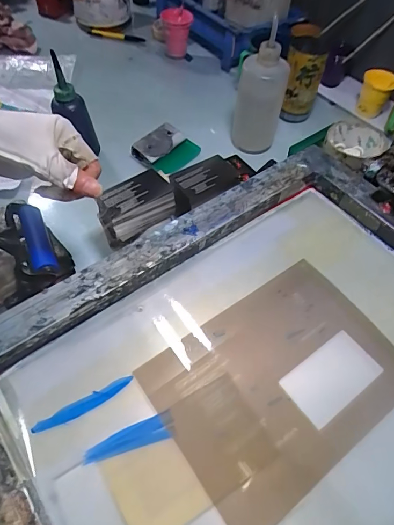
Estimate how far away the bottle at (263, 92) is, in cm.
61.6
